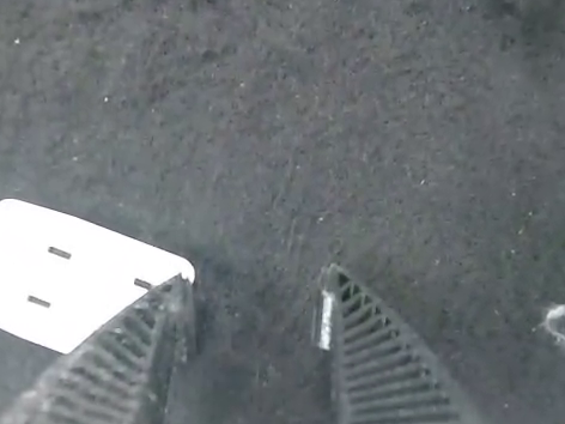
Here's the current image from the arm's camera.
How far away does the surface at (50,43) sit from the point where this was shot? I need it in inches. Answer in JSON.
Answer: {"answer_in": 5.8}
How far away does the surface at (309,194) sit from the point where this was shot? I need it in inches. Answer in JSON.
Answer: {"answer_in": 6.1}
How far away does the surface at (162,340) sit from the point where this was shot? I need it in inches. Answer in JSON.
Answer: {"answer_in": 4.2}
